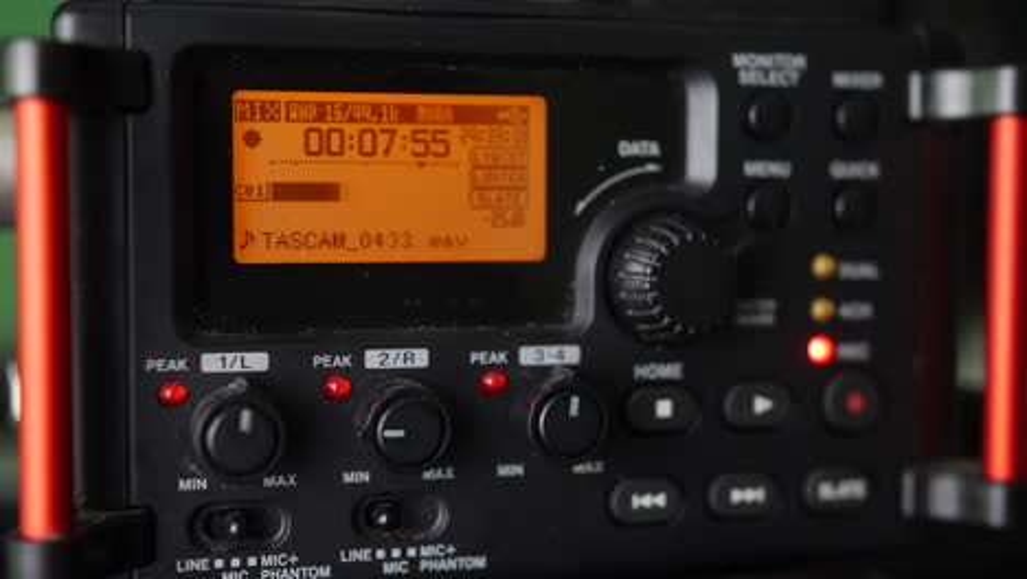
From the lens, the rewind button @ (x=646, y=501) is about 34 cm away.
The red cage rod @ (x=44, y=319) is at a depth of 30 cm.
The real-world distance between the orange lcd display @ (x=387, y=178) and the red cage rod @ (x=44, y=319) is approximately 6 cm.
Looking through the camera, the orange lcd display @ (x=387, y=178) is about 33 cm away.
